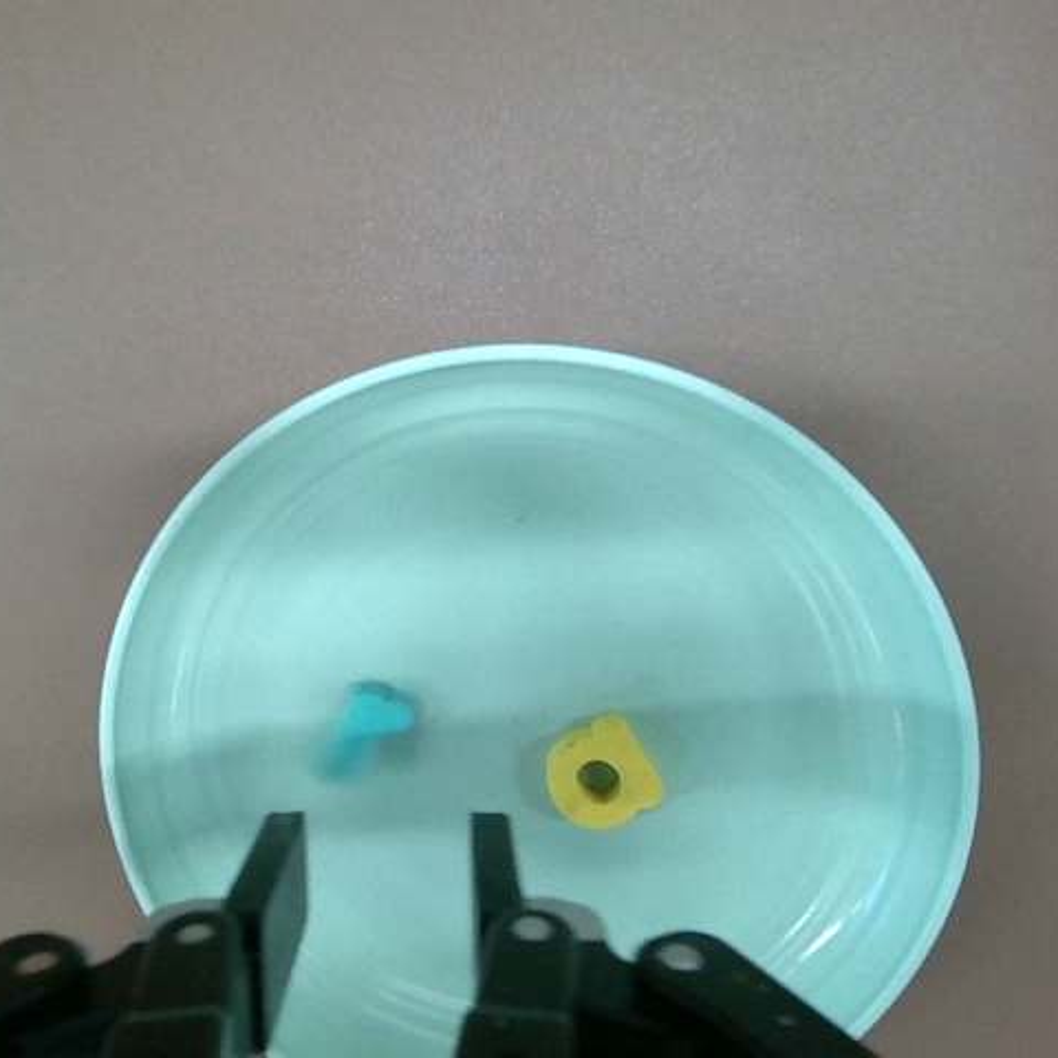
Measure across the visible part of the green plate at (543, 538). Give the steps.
True span: about 19.1 cm
Edges: (102, 721), (967, 673)
Span in pixels = sqrt((967 - 102)^2 + (721 - 673)^2) = 866 px
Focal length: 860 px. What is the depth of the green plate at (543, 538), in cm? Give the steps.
Depth = focal length * true span / span in pixels = 860 * 19.1 / 866 = 19.0 cm
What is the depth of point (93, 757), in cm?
23.2
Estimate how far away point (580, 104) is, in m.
0.188
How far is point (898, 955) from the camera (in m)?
0.191
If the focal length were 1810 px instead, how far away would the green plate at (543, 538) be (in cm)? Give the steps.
Depth = focal length * true span / span in pixels = 1810 * 19.1 / 866 = 39.9 cm
